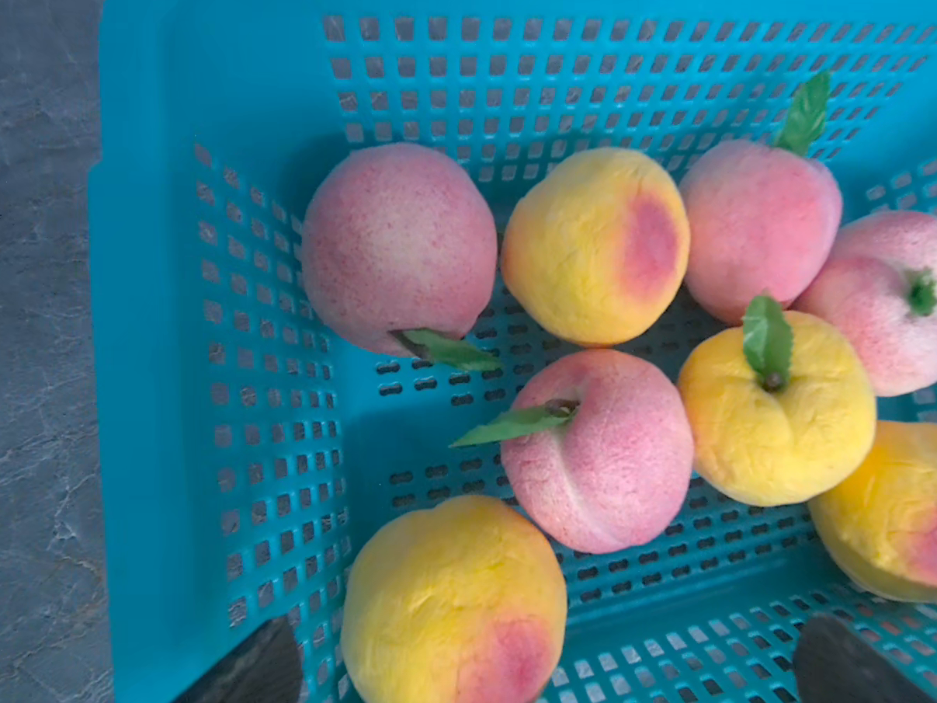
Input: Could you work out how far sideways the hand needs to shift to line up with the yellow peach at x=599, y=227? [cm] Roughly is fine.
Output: Right by 2 centimeters
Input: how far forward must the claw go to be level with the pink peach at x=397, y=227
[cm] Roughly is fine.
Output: ~10 centimeters
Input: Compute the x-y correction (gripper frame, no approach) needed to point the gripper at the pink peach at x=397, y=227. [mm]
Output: Left by 47 millimeters and up by 44 millimeters
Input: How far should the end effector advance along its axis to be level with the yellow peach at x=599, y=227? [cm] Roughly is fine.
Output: ~12 centimeters
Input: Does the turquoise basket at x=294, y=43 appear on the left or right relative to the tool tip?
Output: Left
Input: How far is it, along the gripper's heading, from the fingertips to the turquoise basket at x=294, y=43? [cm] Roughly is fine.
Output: ~12 centimeters
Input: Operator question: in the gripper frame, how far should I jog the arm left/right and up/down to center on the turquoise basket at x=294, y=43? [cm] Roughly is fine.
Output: Left by 8 centimeters and up by 9 centimeters
